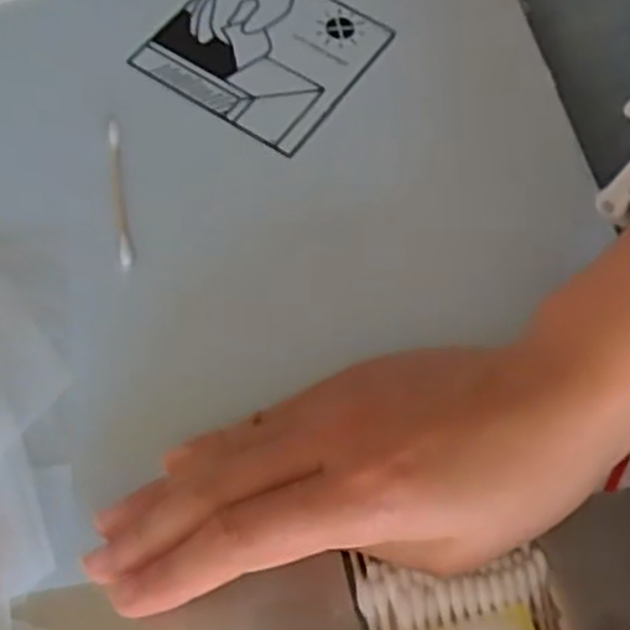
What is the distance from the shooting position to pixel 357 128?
357 mm

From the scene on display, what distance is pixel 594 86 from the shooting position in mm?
397

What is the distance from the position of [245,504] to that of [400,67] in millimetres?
226

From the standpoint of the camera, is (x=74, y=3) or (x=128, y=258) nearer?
(x=128, y=258)

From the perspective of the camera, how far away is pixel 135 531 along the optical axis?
255 mm

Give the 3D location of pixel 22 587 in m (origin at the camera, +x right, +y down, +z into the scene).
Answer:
(-0.094, 0.088, 0.263)

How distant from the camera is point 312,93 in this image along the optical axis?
36.2cm

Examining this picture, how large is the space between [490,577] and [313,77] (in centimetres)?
22.5

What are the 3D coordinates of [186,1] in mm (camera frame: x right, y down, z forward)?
(-62, -151, 393)

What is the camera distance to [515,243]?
330 mm

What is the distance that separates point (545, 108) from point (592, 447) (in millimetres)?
174

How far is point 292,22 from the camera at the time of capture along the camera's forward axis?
38.6 centimetres

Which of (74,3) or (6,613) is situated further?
(74,3)

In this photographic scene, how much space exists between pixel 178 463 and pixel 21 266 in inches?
4.25

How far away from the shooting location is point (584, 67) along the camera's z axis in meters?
0.397

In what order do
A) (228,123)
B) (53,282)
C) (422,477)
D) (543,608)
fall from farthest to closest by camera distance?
(228,123), (53,282), (543,608), (422,477)

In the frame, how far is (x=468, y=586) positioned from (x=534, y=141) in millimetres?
191

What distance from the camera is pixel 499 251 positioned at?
331 mm

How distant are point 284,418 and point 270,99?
0.160 m

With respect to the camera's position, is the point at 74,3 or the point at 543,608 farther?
the point at 74,3

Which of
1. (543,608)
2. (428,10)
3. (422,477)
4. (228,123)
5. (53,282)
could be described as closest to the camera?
(422,477)

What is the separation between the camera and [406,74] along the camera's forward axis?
1.222ft

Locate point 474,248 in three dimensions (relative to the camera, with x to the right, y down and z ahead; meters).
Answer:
(0.065, -0.027, 0.336)
